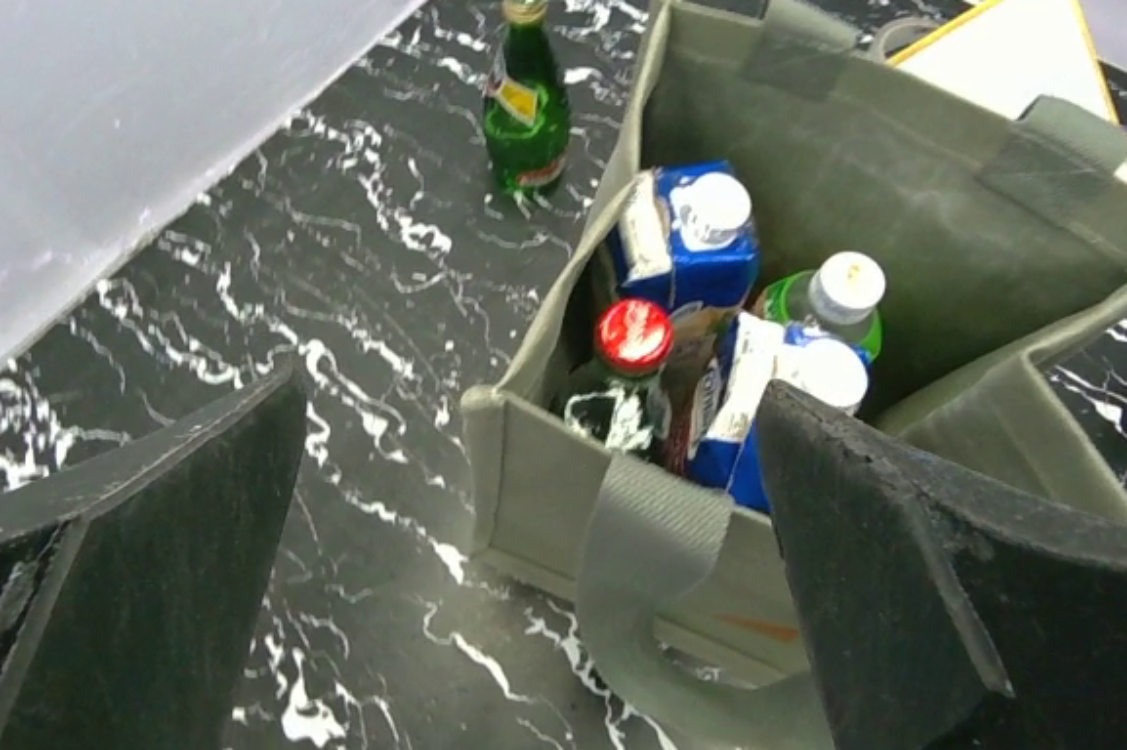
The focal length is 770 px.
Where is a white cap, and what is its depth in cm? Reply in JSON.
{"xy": [850, 284], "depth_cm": 35.4}
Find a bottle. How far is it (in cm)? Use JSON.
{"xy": [524, 92], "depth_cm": 54.1}
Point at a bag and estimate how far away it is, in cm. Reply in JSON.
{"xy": [1006, 235], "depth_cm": 33.3}
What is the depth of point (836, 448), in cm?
10.8
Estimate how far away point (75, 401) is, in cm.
55.6
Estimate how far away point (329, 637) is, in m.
0.48
